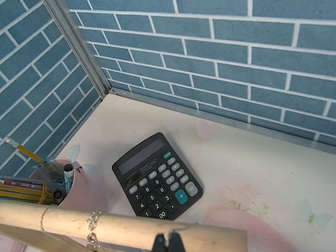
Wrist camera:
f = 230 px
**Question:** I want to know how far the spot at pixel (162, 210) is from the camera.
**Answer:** Roughly 40.9 centimeters from the viewpoint.

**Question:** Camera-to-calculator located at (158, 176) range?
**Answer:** That's 44.0 centimeters.

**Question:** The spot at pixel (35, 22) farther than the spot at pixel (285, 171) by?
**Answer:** The gap is 8.3 centimeters.

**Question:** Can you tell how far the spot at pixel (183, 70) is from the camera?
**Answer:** About 48.8 centimeters.

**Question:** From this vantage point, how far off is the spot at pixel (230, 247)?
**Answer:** Its depth is about 14.0 centimeters.

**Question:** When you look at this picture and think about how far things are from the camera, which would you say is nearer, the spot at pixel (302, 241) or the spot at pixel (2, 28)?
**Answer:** That would be the spot at pixel (302, 241).

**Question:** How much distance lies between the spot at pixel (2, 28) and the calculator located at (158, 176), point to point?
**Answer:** Close to 41.7 centimeters.

